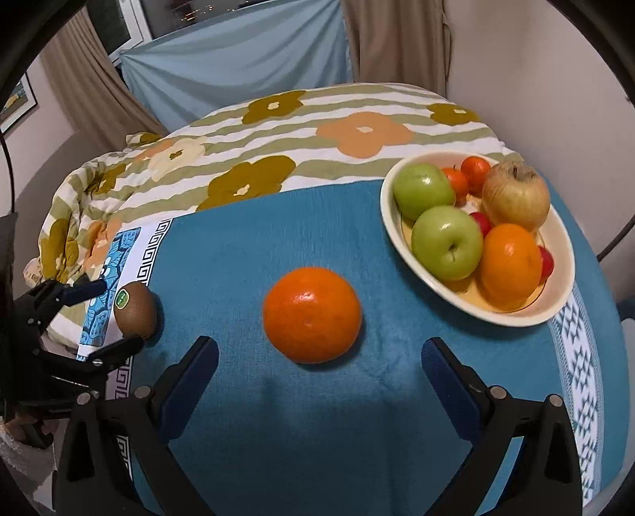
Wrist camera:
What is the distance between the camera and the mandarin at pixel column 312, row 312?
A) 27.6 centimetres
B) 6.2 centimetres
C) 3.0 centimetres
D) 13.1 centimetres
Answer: D)
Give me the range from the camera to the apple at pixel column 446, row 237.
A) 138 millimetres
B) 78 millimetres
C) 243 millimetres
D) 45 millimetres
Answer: A)
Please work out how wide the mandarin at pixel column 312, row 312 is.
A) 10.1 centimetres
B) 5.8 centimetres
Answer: B)
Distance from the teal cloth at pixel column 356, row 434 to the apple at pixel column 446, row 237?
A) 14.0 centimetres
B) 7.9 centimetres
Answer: A)
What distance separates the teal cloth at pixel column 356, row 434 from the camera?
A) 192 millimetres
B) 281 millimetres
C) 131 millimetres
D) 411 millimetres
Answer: C)
